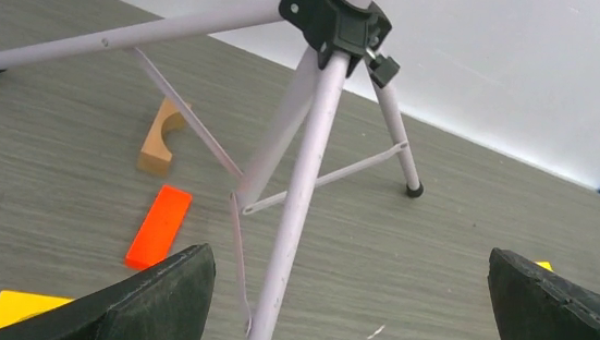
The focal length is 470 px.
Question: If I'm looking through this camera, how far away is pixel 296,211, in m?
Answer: 0.247 metres.

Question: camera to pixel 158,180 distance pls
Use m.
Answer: 0.430 metres.

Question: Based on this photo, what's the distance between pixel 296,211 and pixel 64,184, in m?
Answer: 0.235 metres.

